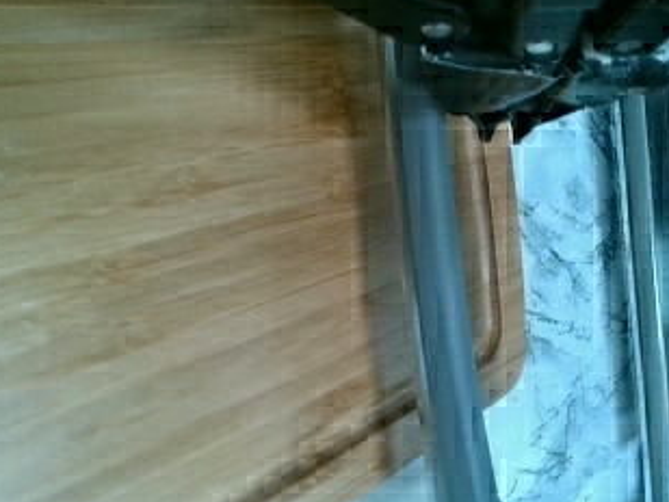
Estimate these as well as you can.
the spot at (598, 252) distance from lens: 0.316 m
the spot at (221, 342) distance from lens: 0.161 m
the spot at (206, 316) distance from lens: 0.159 m
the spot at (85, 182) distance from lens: 0.142 m
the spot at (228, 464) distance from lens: 0.162 m
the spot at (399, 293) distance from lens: 0.199 m
